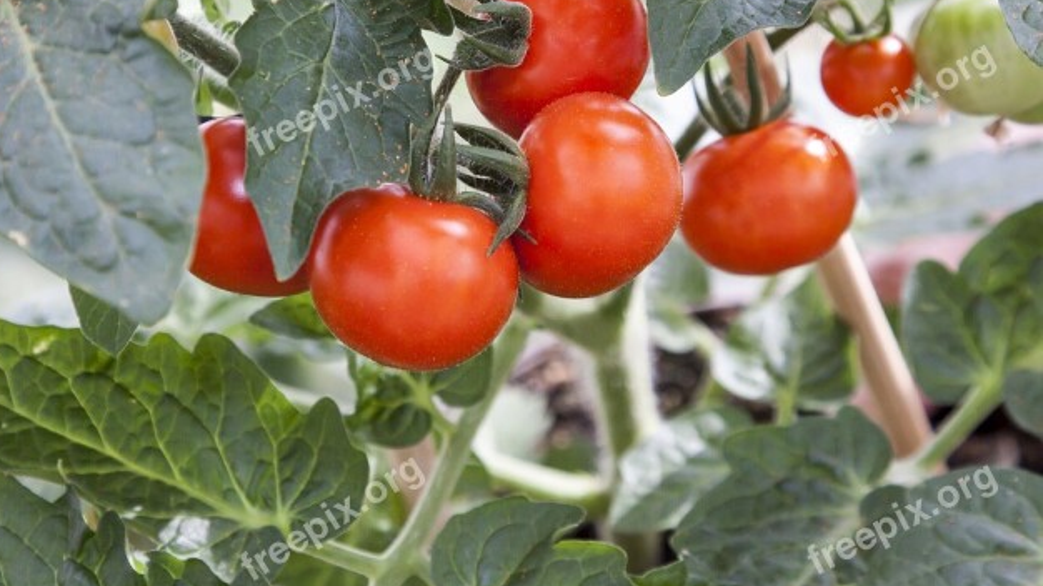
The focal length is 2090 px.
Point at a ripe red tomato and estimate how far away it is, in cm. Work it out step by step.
Position in the image: (410, 278)
Endpoints: (315, 242), (509, 315)
Size in the image = √((509 - 315)² + (315 - 242)²) = 207 px
Actual size ≈ 3.6 cm
Distance from the camera = focal length × actual size / size in the image = 2090 × 3.6 / 207 = 36.3 cm
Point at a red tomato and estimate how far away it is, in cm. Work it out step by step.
Position in the image: (595, 195)
Endpoints: (577, 297), (615, 97)
Size in the image = √((615 - 577)² + (297 - 97)²) = 204 px
Actual size ≈ 3.6 cm
Distance from the camera = focal length × actual size / size in the image = 2090 × 3.6 / 204 = 36.9 cm
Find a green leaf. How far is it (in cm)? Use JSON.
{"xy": [139, 430], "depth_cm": 43.2}
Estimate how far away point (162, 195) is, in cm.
32.5
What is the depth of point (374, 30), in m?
0.36
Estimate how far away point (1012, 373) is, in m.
0.49
